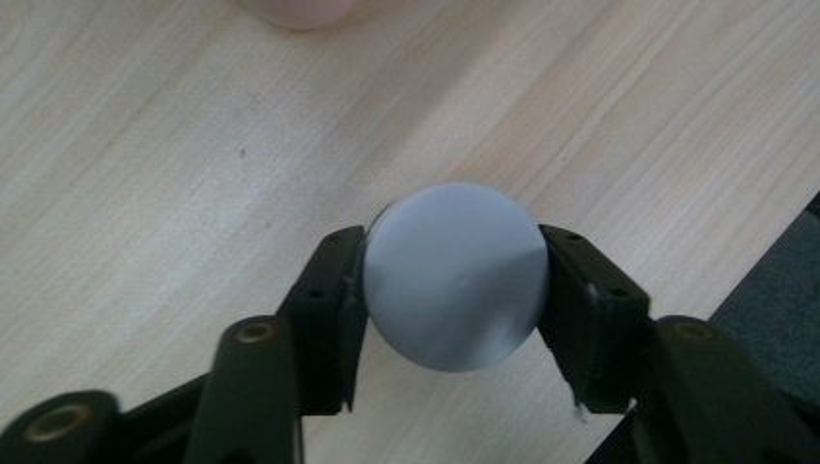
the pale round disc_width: 39 mm.
